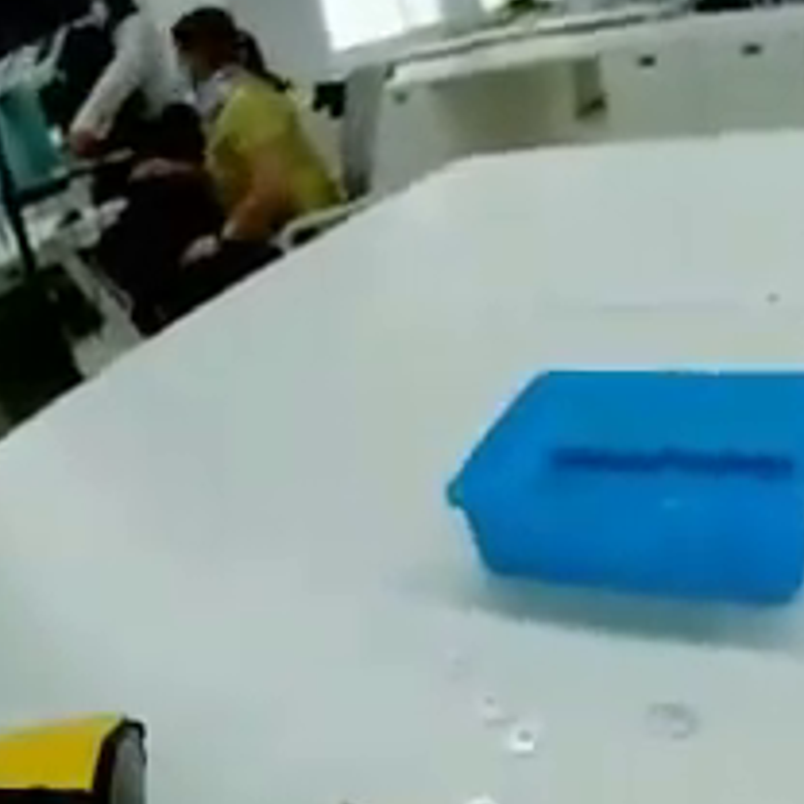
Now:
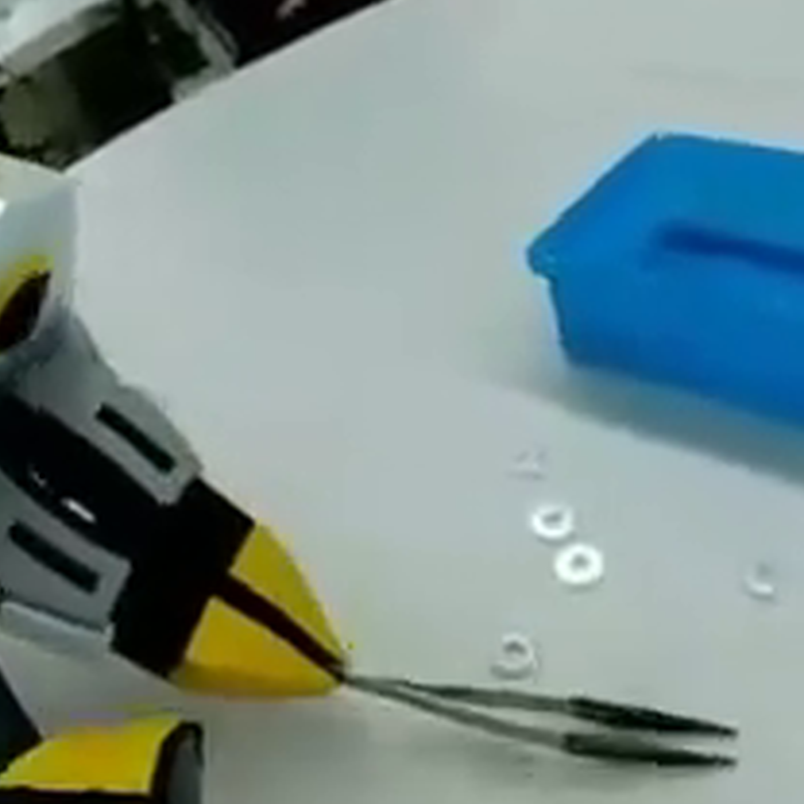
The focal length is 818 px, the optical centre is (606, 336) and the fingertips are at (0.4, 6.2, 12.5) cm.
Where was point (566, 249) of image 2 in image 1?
[477, 483]
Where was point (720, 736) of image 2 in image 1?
out of view
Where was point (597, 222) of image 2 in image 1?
[500, 456]
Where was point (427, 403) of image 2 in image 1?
[368, 625]
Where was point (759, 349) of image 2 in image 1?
[647, 541]
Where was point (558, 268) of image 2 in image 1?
[472, 500]
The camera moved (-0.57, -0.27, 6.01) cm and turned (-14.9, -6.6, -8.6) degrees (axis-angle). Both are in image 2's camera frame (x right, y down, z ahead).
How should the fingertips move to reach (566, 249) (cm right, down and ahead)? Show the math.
In image 1: (477, 483)
Lens distortion: small
With the camera's turn undone = (477, 483) rotated by (14.9, 6.6, 8.6) degrees = (569, 255)
Parallax in y = 255 − 249 = 6 px, too small to triangulate
Estimated depth ≈ 34.0 cm
Right of the camera = (x − centre x) × depth ÷ focal length = (566 − 606) × 34.0 ÷ 818 = -1.7 cm
Down from the camera = (y − centre y) × depth ÷ focal length = (249 − 336) × 34.0 ÷ 818 = -3.6 cm
From the fingertips = (right, down, depth) − fingertips = (-1.7, -3.6, 34.0) − (0.4, 6.2, 12.5) = (-2.1, -9.8, 21.5) cm
Between the fingers? no
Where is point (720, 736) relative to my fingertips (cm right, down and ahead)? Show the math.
In image 1: out of view, so can't triangulate
Estimated depth ≈ 21.3 cm
Right of the camera ≈ 3.3 cm
Down from the camera ≈ 11.4 cm
From the fingertips = (right, down, depth) − fingertips = (3.3, 11.4, 21.3) − (0.4, 6.2, 12.5) = (2.9, 5.2, 8.8) cm
Between the fingers? no
